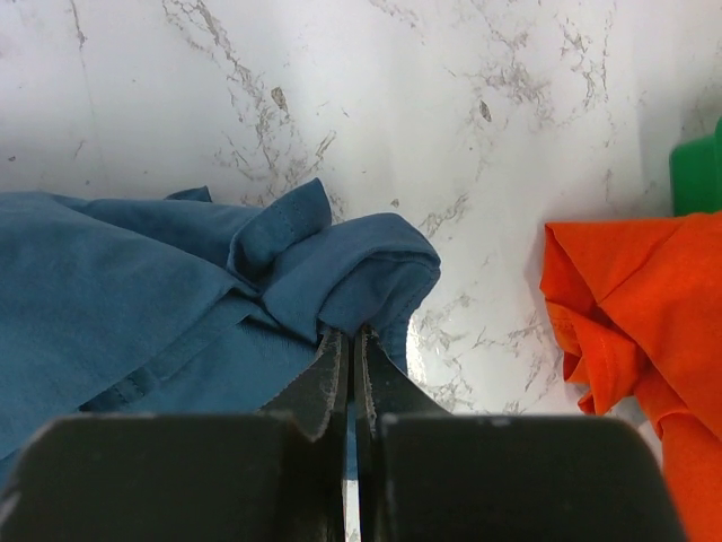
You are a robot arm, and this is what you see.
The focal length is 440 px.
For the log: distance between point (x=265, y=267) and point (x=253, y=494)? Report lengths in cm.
about 15.1 cm
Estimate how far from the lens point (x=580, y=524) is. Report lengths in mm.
about 29 mm
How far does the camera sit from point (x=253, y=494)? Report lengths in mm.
about 30 mm
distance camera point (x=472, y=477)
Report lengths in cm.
about 3.1 cm
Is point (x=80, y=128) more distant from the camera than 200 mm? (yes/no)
yes
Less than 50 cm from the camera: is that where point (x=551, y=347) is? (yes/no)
yes
